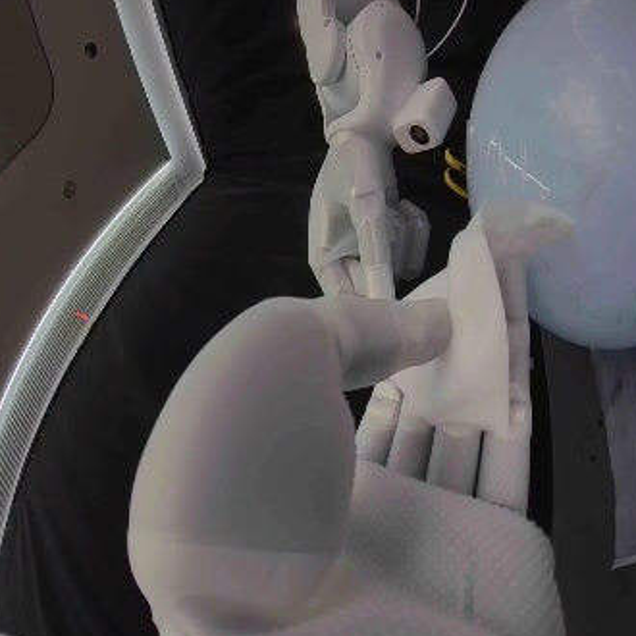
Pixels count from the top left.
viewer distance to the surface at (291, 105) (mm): 1034
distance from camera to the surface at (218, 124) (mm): 1263
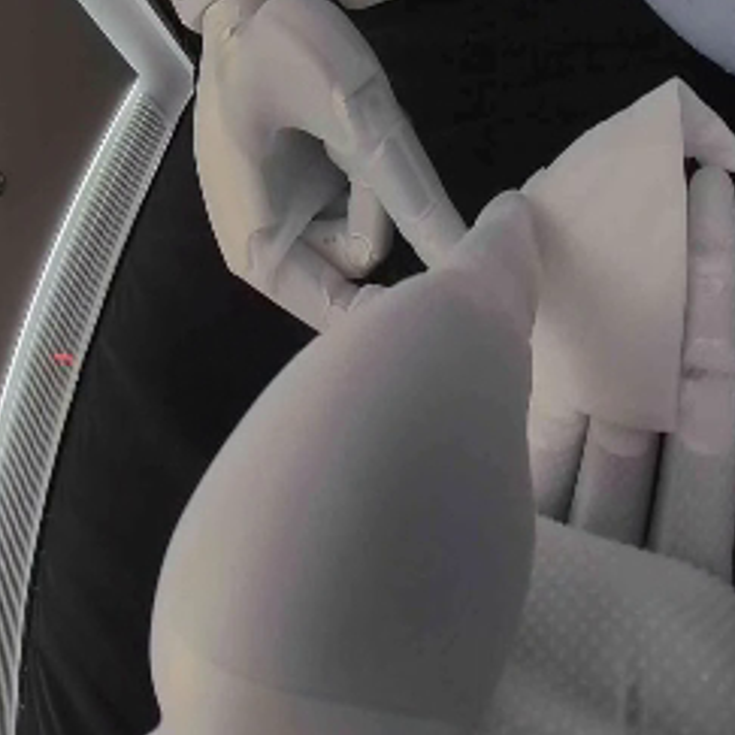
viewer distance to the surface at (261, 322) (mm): 822
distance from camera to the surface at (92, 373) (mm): 1120
